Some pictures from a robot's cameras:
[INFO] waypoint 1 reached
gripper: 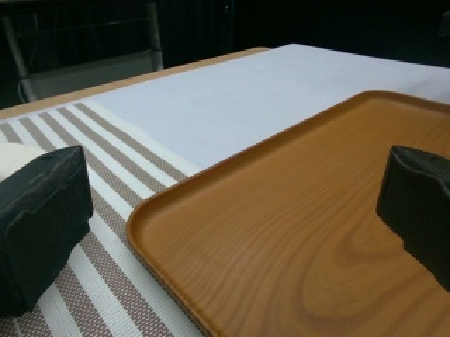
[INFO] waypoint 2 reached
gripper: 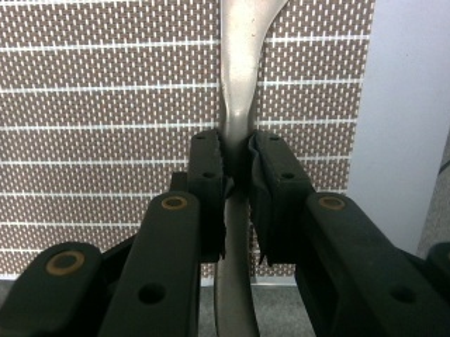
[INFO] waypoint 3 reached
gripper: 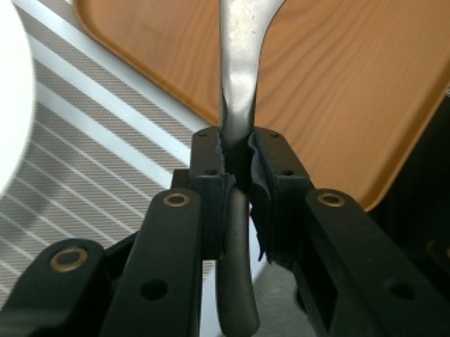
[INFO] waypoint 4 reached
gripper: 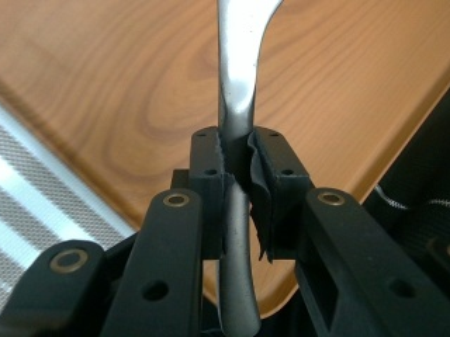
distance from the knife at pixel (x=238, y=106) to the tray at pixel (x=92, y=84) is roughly 109 mm
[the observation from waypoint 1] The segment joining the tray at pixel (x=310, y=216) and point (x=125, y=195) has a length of 143 mm.
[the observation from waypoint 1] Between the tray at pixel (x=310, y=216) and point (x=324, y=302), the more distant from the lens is the tray at pixel (x=310, y=216).
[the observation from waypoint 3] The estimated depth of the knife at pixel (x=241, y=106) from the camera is 98 mm.
